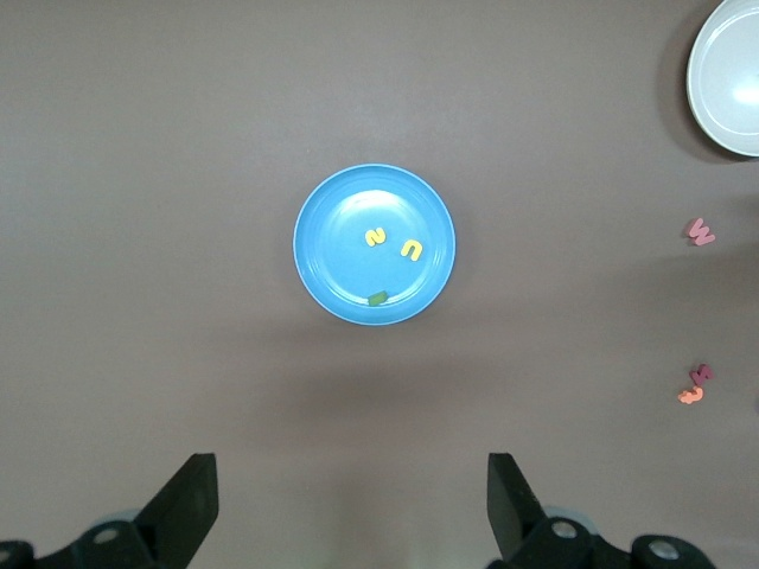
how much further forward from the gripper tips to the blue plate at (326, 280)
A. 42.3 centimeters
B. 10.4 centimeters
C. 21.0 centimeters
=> A
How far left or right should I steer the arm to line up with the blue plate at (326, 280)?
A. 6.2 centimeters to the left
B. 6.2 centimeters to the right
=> A
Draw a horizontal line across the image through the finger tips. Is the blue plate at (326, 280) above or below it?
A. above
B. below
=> A
